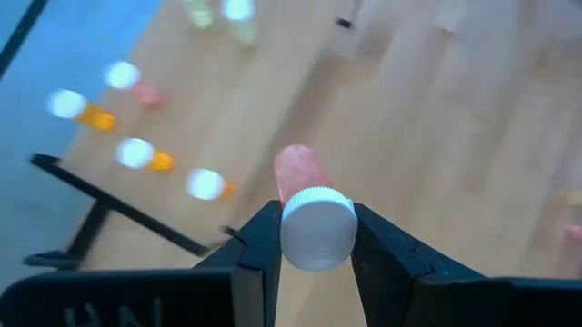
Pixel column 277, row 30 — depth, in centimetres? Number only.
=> 34.3
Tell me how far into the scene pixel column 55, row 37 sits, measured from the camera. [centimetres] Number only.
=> 118.2
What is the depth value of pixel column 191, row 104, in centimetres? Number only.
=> 33.1
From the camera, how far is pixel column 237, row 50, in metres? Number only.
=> 0.339
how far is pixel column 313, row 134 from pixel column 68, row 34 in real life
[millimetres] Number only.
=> 1280
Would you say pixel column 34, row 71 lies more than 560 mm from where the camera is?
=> yes
